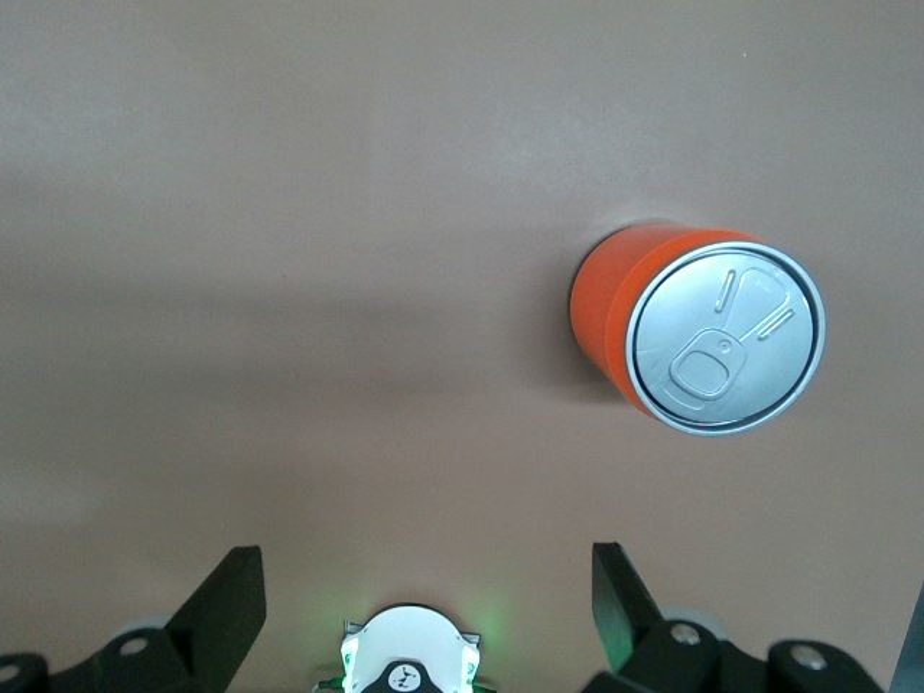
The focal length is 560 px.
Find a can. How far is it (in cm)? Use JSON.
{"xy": [700, 321], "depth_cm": 45.3}
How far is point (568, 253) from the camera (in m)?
0.64
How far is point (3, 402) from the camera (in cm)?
69.9
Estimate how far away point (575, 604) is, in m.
0.76
